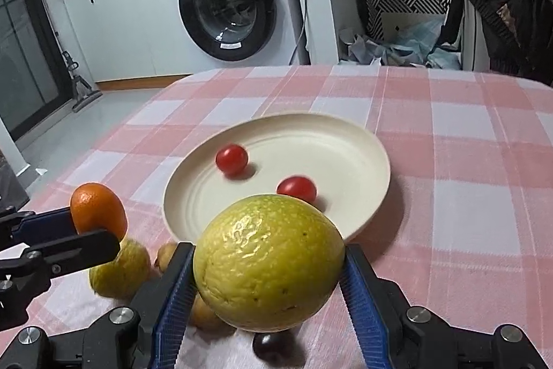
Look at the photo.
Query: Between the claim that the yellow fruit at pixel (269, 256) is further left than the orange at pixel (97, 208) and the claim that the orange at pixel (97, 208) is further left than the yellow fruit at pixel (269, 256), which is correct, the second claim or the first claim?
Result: The second claim.
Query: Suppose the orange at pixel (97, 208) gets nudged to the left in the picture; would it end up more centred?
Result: No.
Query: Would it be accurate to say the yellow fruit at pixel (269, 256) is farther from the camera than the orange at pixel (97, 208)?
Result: No.
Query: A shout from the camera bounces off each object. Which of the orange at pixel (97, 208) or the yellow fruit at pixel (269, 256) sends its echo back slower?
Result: The orange.
